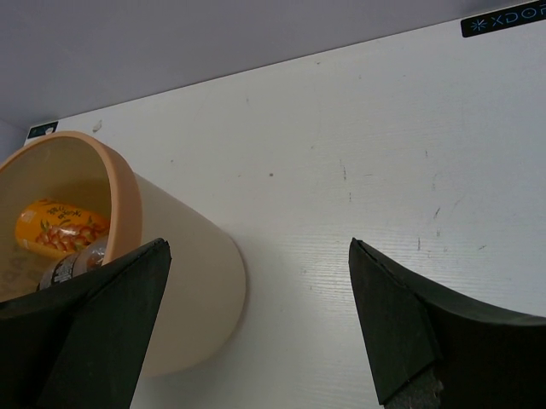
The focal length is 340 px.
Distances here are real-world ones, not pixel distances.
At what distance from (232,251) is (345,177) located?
182mm

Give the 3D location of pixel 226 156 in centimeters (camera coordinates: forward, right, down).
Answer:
(55.6, -7.8, -8.9)

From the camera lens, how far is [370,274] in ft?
0.387

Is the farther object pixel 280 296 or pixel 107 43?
pixel 107 43

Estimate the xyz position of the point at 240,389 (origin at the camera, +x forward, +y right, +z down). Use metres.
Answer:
(0.414, -0.041, 0.225)

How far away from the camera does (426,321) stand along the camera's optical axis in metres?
0.075

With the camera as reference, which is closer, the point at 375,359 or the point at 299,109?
the point at 375,359

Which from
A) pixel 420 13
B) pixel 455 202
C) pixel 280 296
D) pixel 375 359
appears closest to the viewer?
pixel 375 359

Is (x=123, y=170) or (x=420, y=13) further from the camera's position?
(x=420, y=13)

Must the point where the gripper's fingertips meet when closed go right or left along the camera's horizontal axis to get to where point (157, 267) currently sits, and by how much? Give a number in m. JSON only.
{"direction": "left", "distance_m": 0.040}

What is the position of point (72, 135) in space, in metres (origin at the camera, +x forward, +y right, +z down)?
(0.305, -0.184, -0.068)

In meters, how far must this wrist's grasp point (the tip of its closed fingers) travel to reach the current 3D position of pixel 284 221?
0.323

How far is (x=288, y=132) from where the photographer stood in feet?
1.714

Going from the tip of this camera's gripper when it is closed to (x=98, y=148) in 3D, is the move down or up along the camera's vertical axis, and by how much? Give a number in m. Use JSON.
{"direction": "up", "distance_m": 0.068}

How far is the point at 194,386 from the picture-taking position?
0.440 meters

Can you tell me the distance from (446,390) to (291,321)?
36.5 centimetres

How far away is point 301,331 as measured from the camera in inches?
16.12

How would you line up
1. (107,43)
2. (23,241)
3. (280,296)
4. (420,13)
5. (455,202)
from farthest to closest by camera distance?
1. (107,43)
2. (420,13)
3. (280,296)
4. (455,202)
5. (23,241)

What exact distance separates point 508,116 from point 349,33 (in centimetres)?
25.8

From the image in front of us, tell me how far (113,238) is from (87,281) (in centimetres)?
15.8

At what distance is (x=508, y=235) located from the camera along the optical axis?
35.7 cm

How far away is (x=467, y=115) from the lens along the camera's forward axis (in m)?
0.419

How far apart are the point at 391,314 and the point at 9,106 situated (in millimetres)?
991

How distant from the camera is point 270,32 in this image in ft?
1.723

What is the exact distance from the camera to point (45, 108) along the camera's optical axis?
0.780 meters

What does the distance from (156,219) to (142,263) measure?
185mm

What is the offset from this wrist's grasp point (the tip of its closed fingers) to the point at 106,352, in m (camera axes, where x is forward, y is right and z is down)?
(-0.056, -0.041, 0.024)
